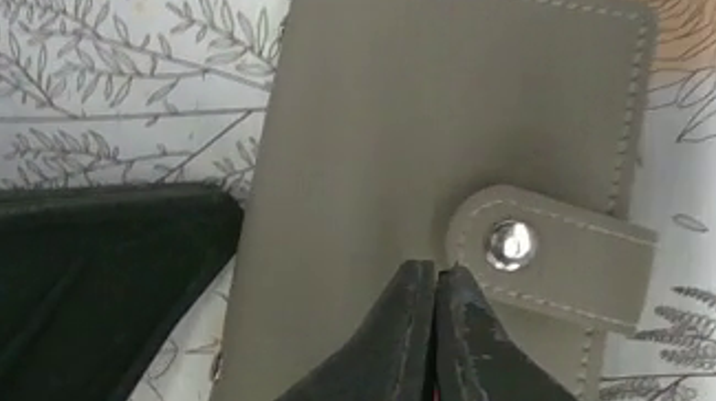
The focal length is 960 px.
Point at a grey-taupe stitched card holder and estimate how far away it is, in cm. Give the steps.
Pixel: (461, 78)
Edges: (252, 187), (650, 261)
Span in pixels = √((650 - 252)² + (261 - 187)²) = 405 px
Real span ≈ 8.3 cm
Distance from the camera = focal length · real span / span in pixels = 960 · 8.3 / 405 = 19.7 cm
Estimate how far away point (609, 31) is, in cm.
18.8
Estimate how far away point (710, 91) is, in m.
0.20
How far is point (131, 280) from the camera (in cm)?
18.7
